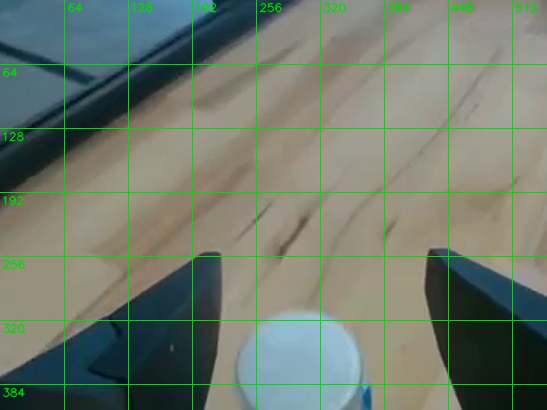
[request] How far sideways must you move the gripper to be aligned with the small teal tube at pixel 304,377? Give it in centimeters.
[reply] left 0.6 centimeters
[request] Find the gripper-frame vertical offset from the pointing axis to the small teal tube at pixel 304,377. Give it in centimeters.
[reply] down 0.7 centimeters
